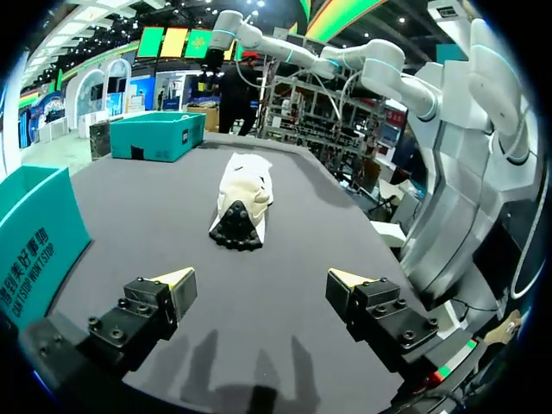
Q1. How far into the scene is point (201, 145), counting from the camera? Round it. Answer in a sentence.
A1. The estimated depth of point (201, 145) from the camera is 77 centimeters.

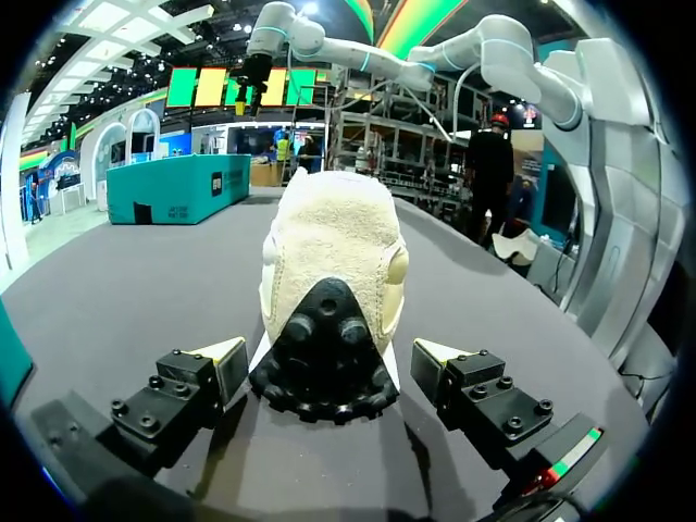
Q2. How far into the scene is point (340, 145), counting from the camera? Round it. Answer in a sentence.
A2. The estimated depth of point (340, 145) from the camera is 216 centimeters.

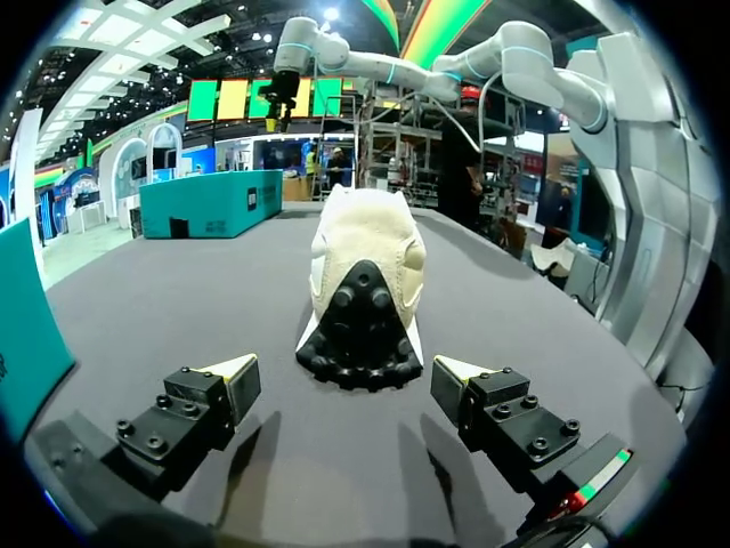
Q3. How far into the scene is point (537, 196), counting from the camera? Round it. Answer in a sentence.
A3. The estimated depth of point (537, 196) from the camera is 352 centimeters.

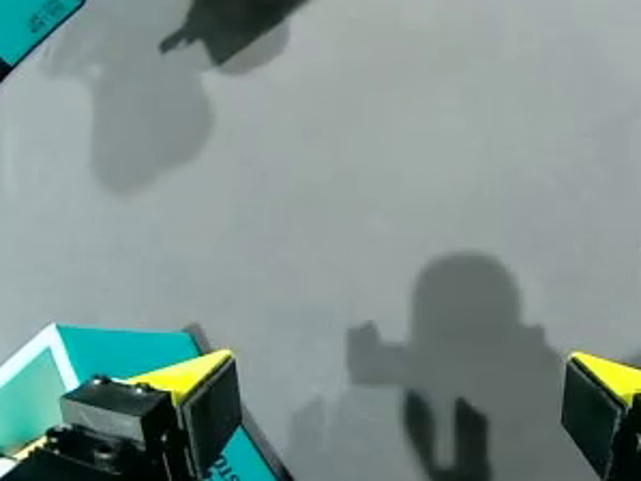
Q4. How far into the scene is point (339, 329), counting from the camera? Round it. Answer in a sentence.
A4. The estimated depth of point (339, 329) from the camera is 30 centimeters.

